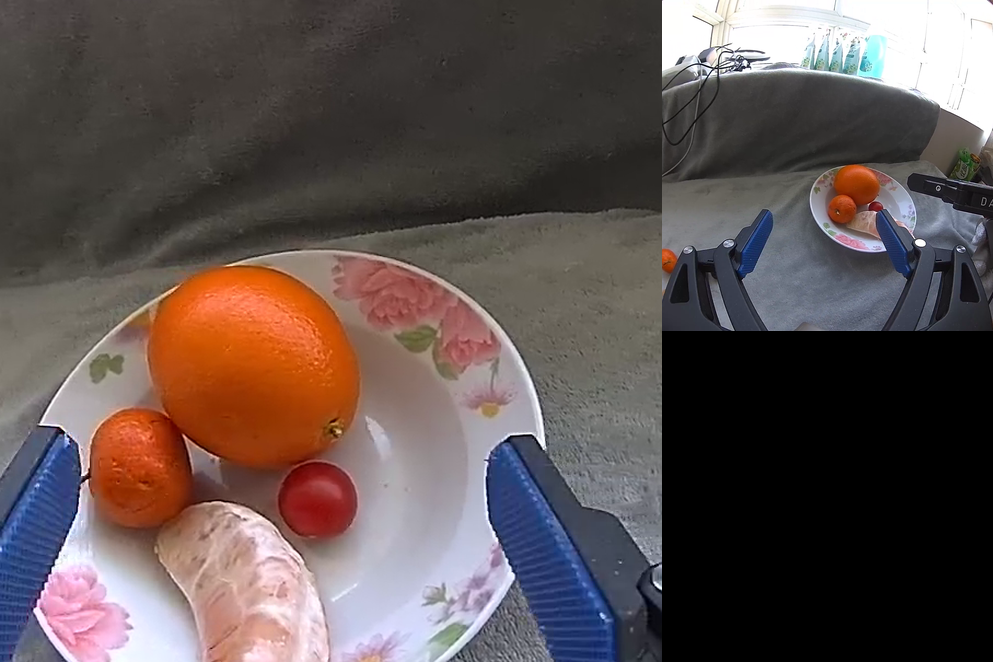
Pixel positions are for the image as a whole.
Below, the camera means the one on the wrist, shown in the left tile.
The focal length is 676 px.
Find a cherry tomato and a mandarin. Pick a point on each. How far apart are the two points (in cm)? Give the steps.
Cherry tomato: pixel (319, 500), depth ≈ 19.9 cm
Mandarin: pixel (142, 468), depth ≈ 20.5 cm
Offset in the image plane ≈ 5.7 cm
Depth offset = 20.5 - 19.9 = 0.6 cm
Distance = √(offset in the image plane² + depth offset²) = √(5.7² + 0.6²) = 5.7 cm
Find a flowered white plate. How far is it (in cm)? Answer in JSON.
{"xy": [515, 363], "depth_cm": 20.2}
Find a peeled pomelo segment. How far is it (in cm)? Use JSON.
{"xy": [245, 648], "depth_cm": 14.7}
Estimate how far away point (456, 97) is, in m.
0.275
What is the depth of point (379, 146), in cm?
30.0
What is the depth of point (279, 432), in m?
0.201
